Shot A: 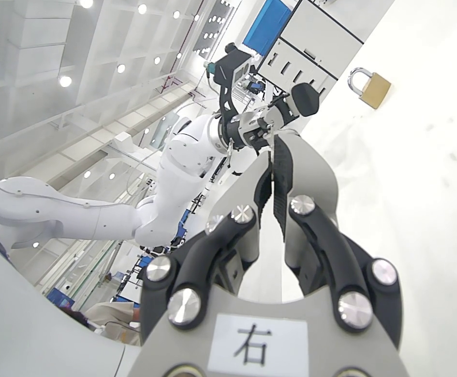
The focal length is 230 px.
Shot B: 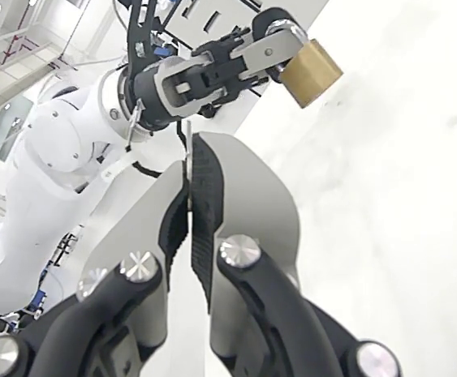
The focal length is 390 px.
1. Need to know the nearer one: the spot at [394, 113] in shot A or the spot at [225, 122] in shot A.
spot at [394, 113] in shot A
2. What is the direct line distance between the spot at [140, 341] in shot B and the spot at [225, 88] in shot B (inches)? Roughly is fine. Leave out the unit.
10
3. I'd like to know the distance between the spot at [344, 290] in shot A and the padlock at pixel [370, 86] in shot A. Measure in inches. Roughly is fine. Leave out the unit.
13
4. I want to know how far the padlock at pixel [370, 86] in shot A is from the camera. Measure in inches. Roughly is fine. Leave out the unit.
11
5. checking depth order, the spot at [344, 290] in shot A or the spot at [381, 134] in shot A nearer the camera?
spot at [344, 290] in shot A
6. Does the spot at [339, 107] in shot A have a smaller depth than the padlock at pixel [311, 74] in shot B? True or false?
false
